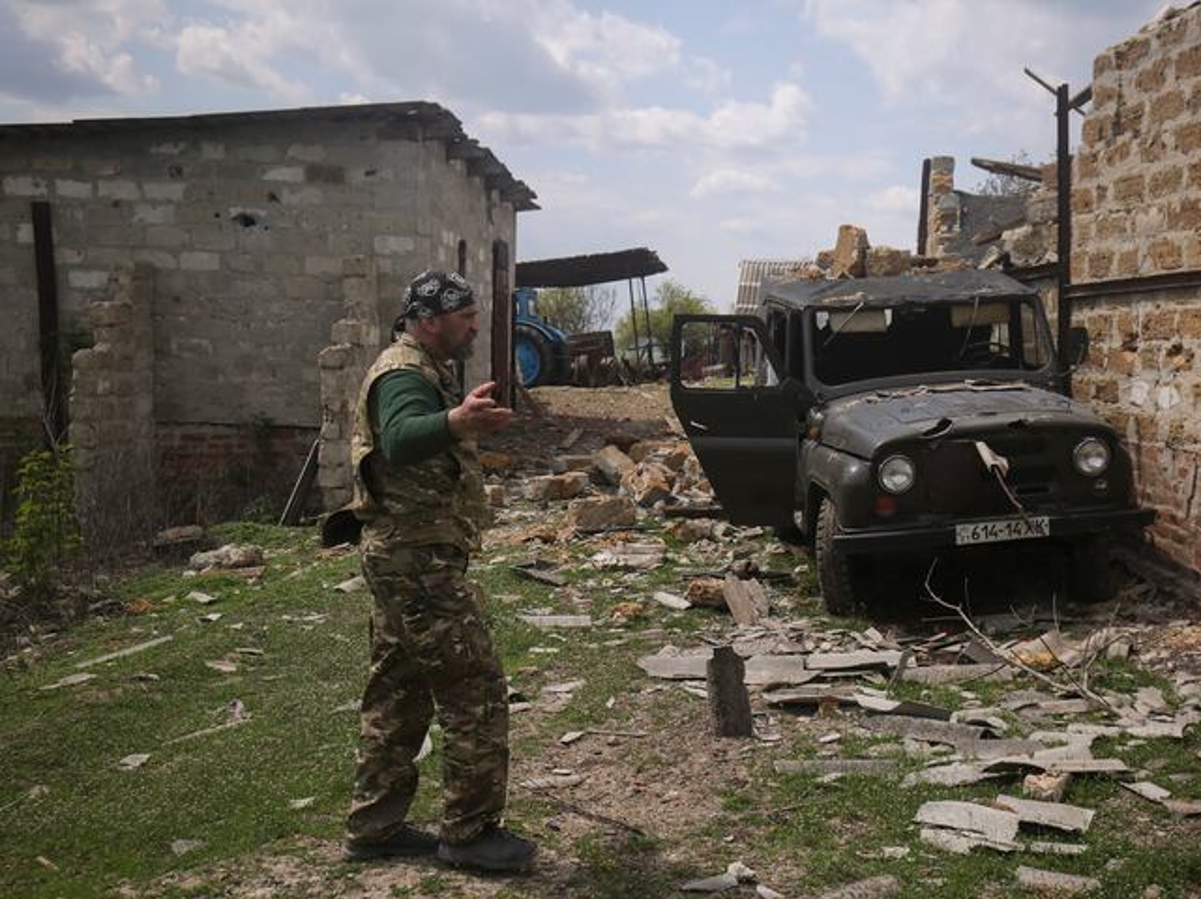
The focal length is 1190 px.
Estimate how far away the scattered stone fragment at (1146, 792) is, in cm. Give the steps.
Edge pixels: (1125, 782), (1166, 801)
Real size ~ 16.8 cm
Apparent size = sqrt((1166 - 1125)**2 + (801 - 782)**2) = 45 px
Depth = focal length * real size / apparent size = 1190 * 16.8 / 45 = 444.3 cm
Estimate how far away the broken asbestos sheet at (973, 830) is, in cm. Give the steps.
Edge pixels: (914, 821), (1019, 828)
Real size ~ 37.2 cm
Apparent size = sqrt((1019 - 914)**2 + (828 - 821)**2) = 105 px
Depth = focal length * real size / apparent size = 1190 * 37.2 / 105 = 421.6 cm
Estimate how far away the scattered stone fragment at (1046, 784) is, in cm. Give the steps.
Edge pixels: (1022, 782), (1068, 787)
Real size ~ 17.4 cm
Apparent size = sqrt((1068 - 1022)**2 + (787 - 782)**2) = 46 px
Depth = focal length * real size / apparent size = 1190 * 17.4 / 46 = 450.1 cm
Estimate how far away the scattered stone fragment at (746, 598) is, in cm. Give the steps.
Edge pixels: (746, 580), (746, 627)
Real size ~ 30.1 cm
Apparent size = 627 - 580 = 47 px
Depth = focal length * real size / apparent size = 1190 * 30.1 / 47 = 762.1 cm
